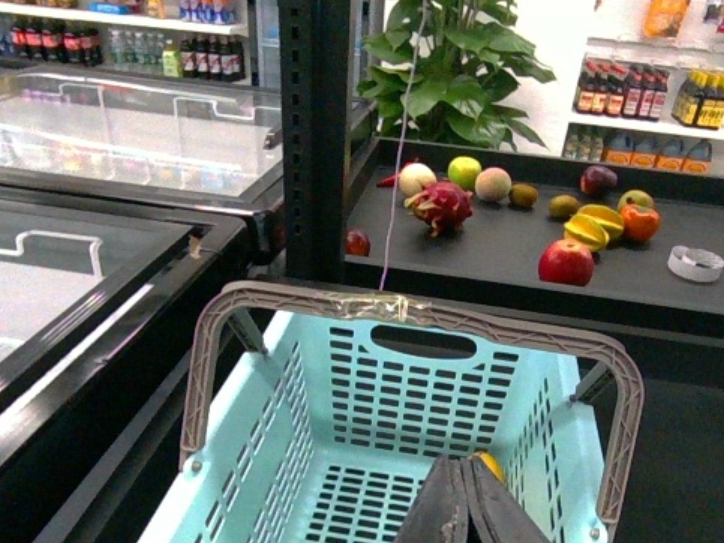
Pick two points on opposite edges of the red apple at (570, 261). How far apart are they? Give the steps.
Actual size ≈ 9.4 cm
Endpoints: (540, 258), (594, 264)
Size in the image = sqrt((594 - 540)^2 + (264 - 258)^2) = 54 px
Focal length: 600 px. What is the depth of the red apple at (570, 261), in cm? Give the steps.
Distance from the camera = focal length * actual size / size in the image = 600 * 9.4 / 54 = 104.4 cm
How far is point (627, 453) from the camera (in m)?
0.376
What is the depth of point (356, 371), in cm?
64.2
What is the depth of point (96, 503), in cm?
54.2
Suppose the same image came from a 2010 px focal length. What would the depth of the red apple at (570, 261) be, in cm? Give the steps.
Distance from the camera = focal length * actual size / size in the image = 2010 * 9.4 / 54 = 349.9 cm
